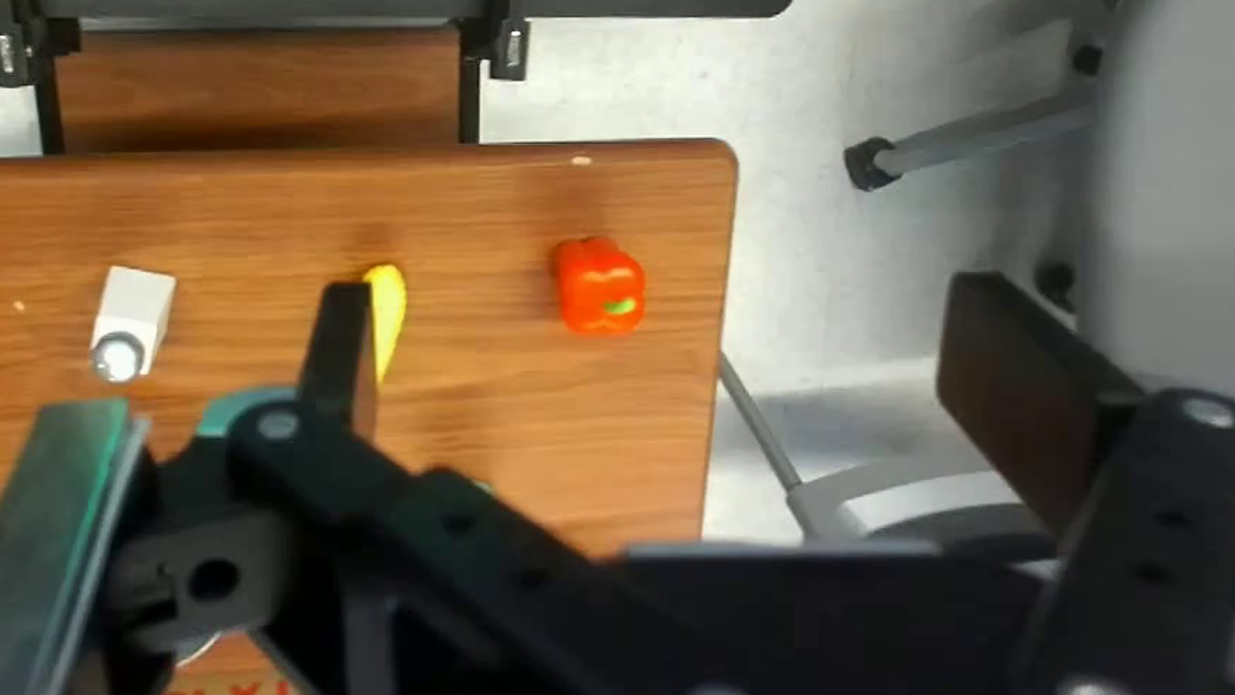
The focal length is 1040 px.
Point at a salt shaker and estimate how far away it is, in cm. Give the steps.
Location: (130, 319)
Opposite edges: (94, 318), (166, 334)
Span in the image = √((166 − 94)² + (334 − 318)²) = 74 px
True span ≈ 3.5 cm
Depth = focal length × true span ÷ span in the image = 1040 × 3.5 ÷ 74 = 49.2 cm
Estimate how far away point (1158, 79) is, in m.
0.832
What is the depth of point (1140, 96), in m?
0.840
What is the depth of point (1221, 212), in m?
0.877
